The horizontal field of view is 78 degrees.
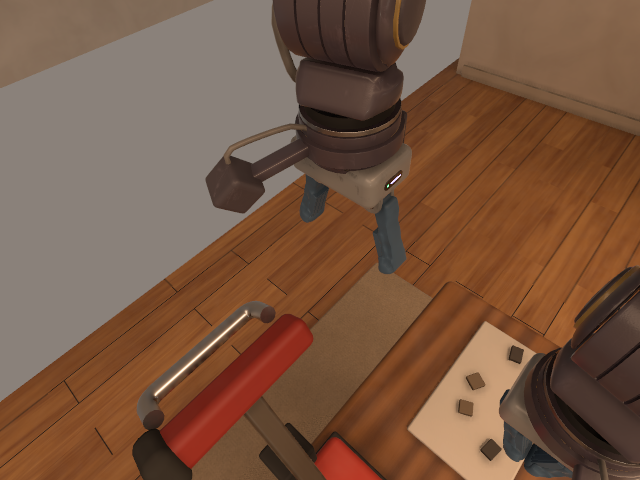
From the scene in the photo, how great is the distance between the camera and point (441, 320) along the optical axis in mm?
769

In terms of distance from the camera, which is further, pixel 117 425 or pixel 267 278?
pixel 267 278

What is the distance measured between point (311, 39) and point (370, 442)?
2.051ft

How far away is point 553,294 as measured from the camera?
166.4 centimetres

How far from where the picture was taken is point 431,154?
2290 mm

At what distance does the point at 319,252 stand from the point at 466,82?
1784 mm

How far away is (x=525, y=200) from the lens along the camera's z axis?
2.015 m

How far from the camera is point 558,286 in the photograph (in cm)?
168.7

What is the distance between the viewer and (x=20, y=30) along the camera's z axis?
119.35 inches

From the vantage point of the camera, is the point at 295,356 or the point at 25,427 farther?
the point at 25,427

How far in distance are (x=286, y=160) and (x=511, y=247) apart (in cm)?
183.9

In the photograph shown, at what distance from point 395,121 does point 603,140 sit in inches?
103.99

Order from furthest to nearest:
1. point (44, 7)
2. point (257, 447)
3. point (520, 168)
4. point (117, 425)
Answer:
1. point (44, 7)
2. point (520, 168)
3. point (117, 425)
4. point (257, 447)

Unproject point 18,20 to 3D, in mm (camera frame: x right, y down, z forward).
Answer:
(-2290, -1667, 2994)

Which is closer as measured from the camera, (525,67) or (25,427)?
(25,427)

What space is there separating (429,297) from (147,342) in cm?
119.2

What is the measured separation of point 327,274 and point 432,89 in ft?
5.551

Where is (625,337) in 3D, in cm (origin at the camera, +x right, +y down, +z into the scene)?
(11.7, 3.7, 15.1)

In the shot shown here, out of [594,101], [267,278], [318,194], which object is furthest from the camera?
[594,101]

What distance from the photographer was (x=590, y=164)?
215.6cm

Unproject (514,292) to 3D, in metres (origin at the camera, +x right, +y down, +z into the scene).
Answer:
(0.830, 0.224, 1.681)

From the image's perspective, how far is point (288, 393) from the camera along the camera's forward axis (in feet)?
4.735

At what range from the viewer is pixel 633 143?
88.37 inches
